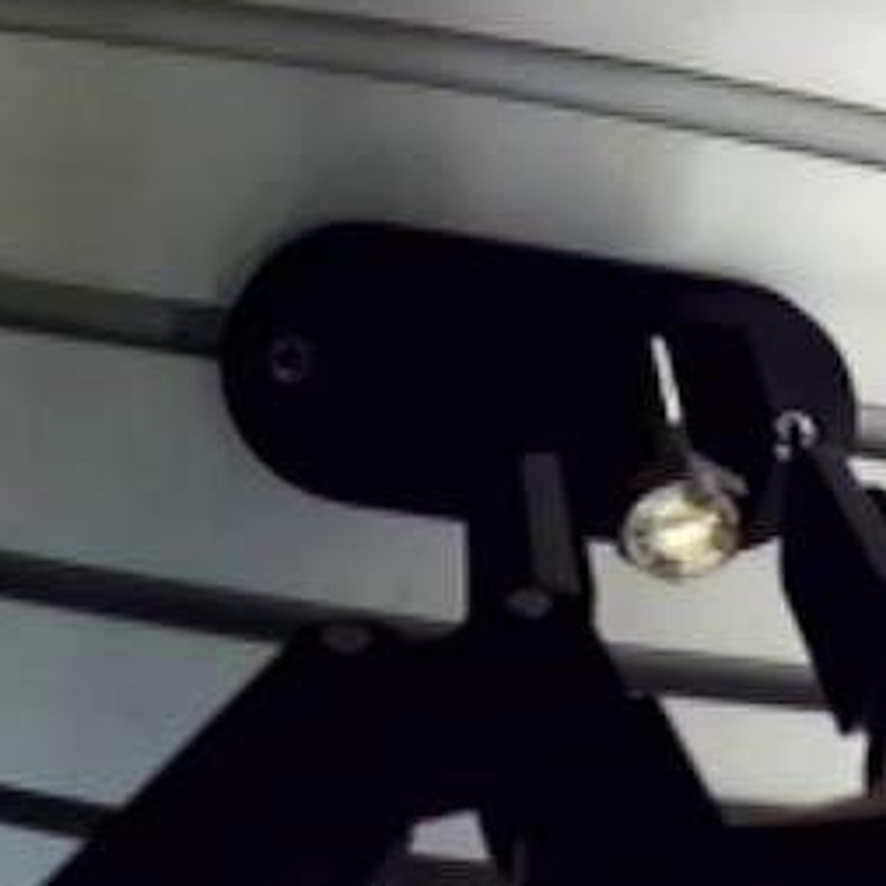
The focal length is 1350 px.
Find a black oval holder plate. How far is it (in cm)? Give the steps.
Pixel: (435, 351)
Edge pixels: (222, 341), (848, 441)
Apparent span = sqrt((848 - 222)**2 + (441 - 341)**2) = 634 px
Actual span ~ 10.4 cm
Depth = focal length * actual span / apparent span = 1350 * 10.4 / 634 = 22.1 cm
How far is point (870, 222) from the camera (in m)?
0.218
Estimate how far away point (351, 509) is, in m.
0.228
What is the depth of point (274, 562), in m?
0.231
